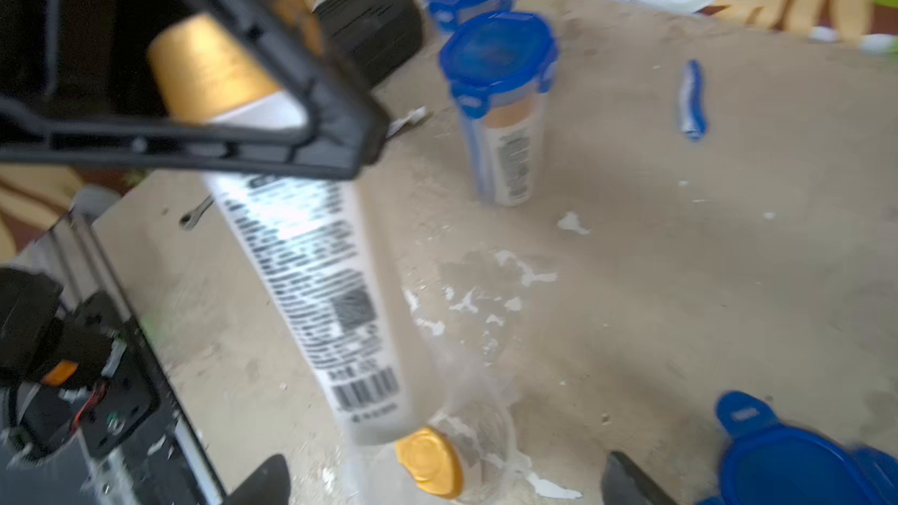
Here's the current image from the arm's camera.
forward gap from fingertips along the approach axis to the blue lid seen at (501, 51) (millimetres): 247
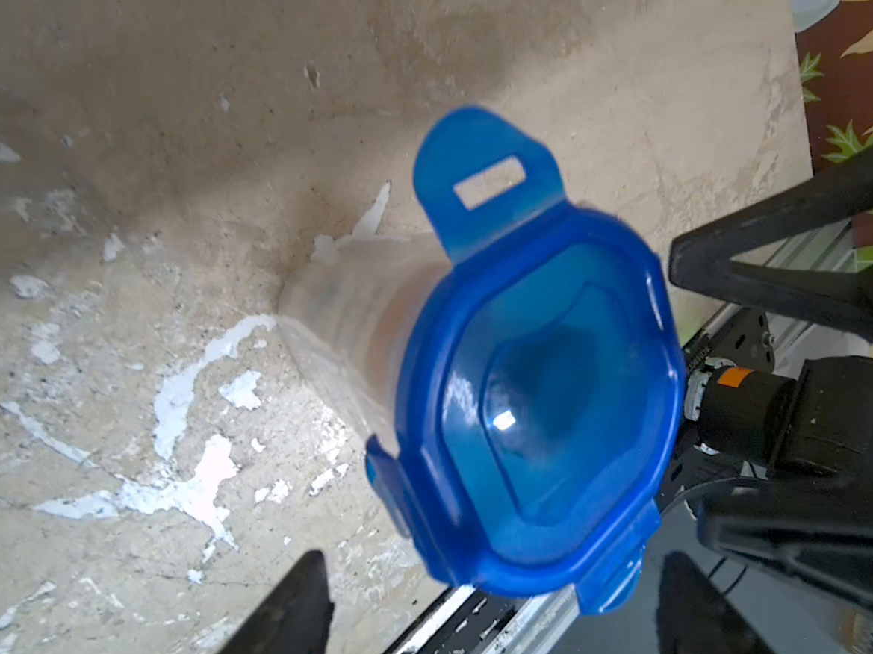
forward gap from fingertips along the approach axis to the blue lid (millimetres): 31
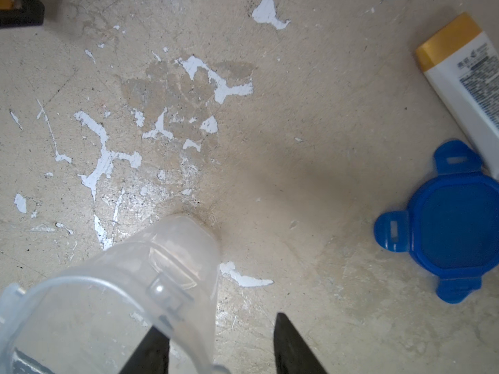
forward gap from fingertips along the approach axis to the blue lid (millimetres): 103
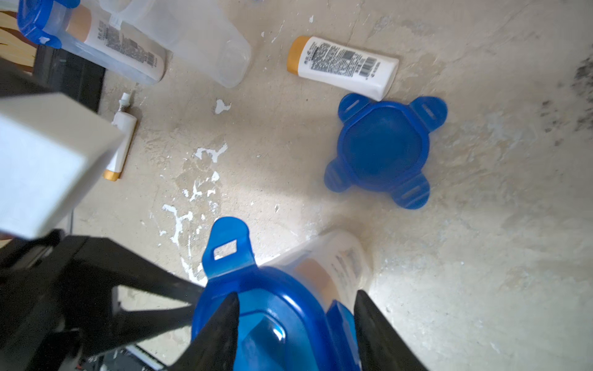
forward gap from fingertips along the approach axis to the blue lid seen at (384, 143) (millimetres): 144
